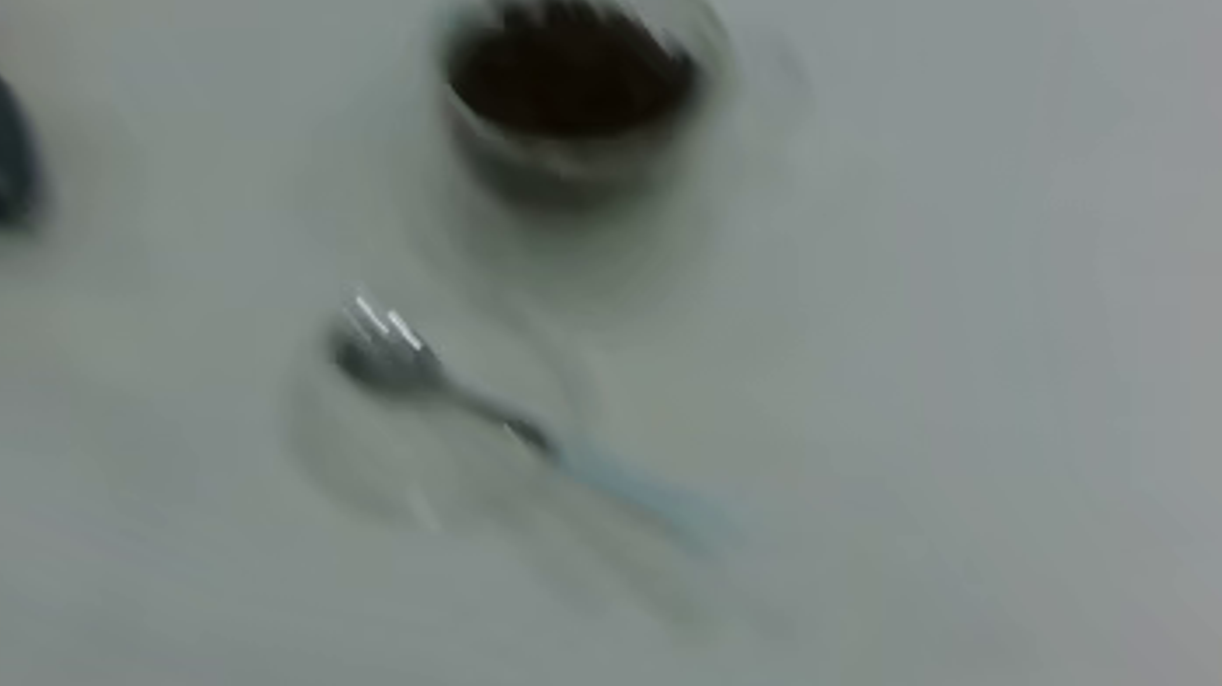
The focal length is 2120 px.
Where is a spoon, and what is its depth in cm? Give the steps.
Location: (383, 351)
Edges: (333, 324), (719, 539)
Apparent size = √((719 - 333)² + (539 - 324)²) = 442 px
Actual size ≈ 12.8 cm
Depth = focal length × actual size / apparent size = 2120 × 12.8 / 442 = 61.4 cm
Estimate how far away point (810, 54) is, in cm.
69.1
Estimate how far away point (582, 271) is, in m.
0.637
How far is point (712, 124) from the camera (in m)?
0.672
